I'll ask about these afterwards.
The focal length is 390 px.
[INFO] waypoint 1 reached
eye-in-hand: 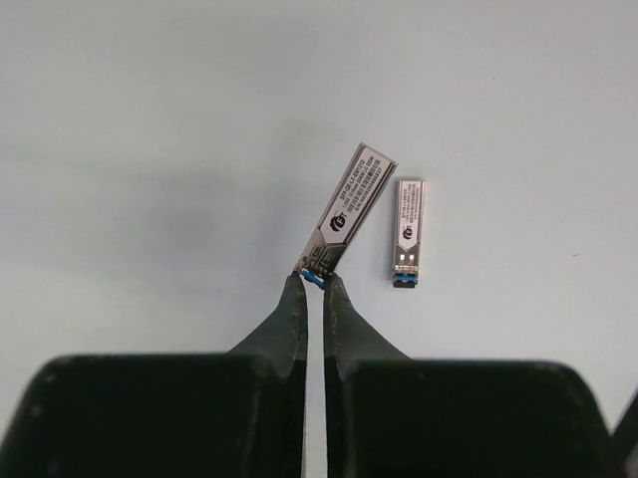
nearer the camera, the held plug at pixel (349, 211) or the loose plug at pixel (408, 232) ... The held plug.
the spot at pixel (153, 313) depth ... 24.2 centimetres.
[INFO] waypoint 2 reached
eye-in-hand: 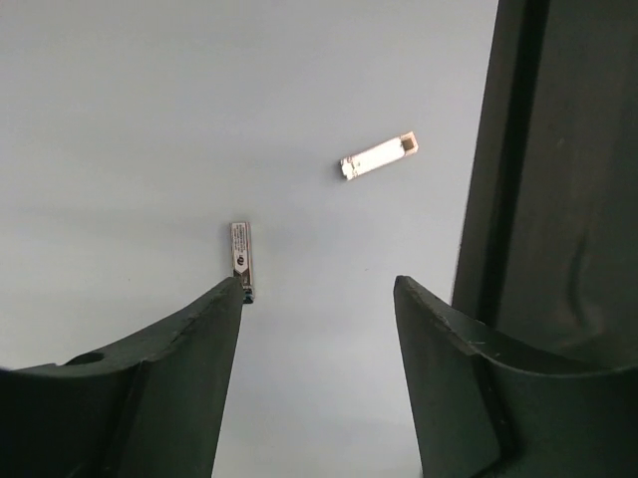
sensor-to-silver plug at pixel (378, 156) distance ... 27.8 centimetres.
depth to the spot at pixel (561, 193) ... 28.5 centimetres.
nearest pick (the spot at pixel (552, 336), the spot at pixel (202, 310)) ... The spot at pixel (202, 310).
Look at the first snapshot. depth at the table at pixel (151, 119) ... 20.0 centimetres.
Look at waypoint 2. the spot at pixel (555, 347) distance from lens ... 30.0 centimetres.
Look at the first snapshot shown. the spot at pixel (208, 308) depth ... 23.7 centimetres.
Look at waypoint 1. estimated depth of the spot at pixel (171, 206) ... 21.6 centimetres.
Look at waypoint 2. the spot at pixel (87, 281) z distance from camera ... 28.1 centimetres.
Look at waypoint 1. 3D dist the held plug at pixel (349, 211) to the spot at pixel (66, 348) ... 23.7 centimetres.
